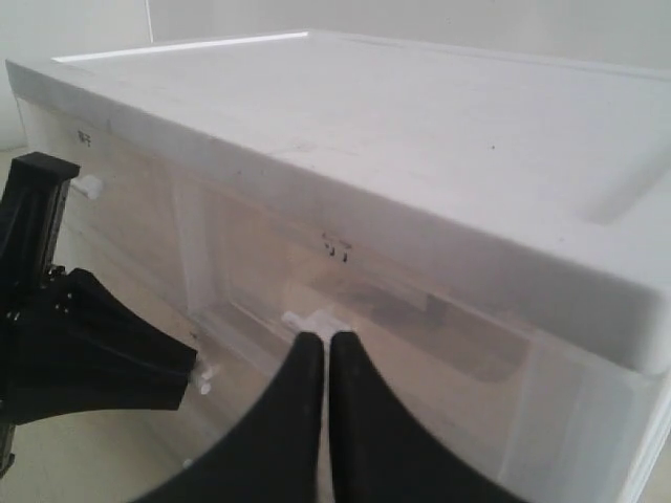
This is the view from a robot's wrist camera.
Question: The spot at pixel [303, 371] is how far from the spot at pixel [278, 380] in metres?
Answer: 0.005

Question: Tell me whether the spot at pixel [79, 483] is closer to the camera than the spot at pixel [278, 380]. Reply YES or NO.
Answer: NO

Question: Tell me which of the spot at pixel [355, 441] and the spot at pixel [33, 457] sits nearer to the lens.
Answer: spot at pixel [355, 441]

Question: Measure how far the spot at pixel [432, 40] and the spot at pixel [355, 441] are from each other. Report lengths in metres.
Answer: 0.623

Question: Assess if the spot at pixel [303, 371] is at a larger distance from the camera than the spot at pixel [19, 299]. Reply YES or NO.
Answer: NO

